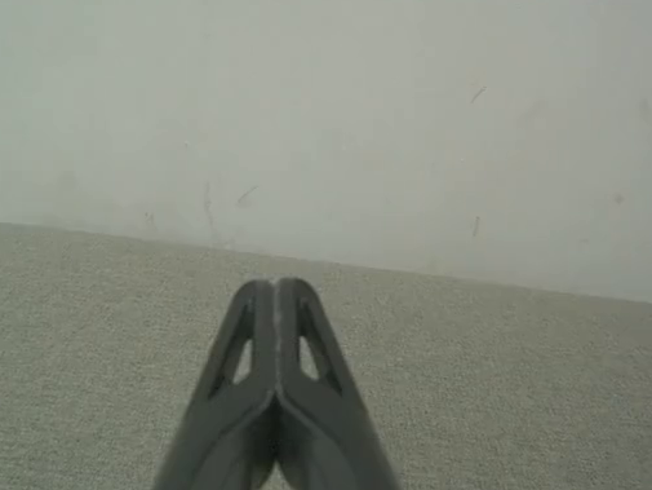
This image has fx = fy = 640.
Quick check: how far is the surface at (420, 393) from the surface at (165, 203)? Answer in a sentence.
The actual distance between the surface at (420, 393) and the surface at (165, 203) is close to 37.4 centimeters.
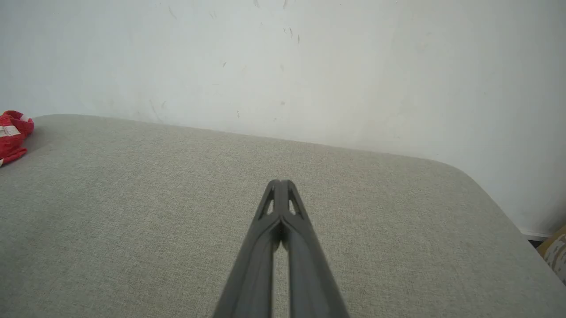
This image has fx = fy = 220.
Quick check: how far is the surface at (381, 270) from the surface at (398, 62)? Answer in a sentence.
The actual distance between the surface at (381, 270) and the surface at (398, 62) is close to 43.8 centimeters.
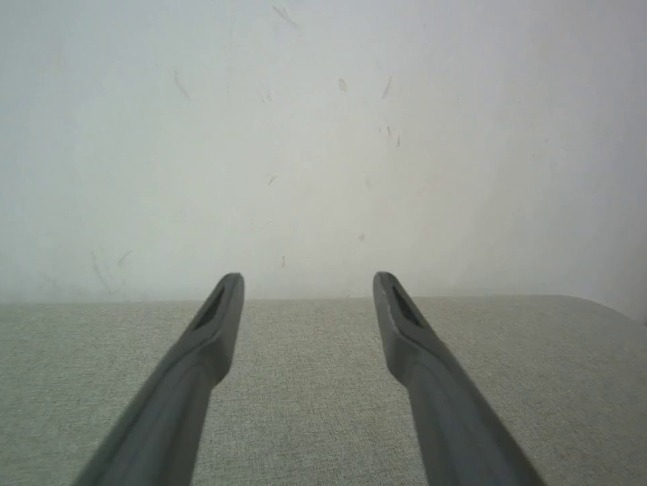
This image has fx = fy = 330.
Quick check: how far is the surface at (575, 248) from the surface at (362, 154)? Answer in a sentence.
The actual distance between the surface at (575, 248) and the surface at (362, 154) is close to 51.9 centimeters.
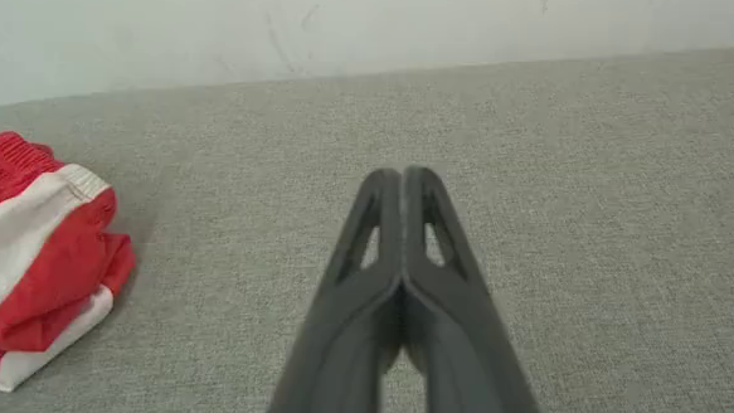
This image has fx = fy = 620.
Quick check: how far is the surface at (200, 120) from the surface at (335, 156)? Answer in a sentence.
The actual distance between the surface at (200, 120) and the surface at (335, 156) is close to 11.9 centimeters.
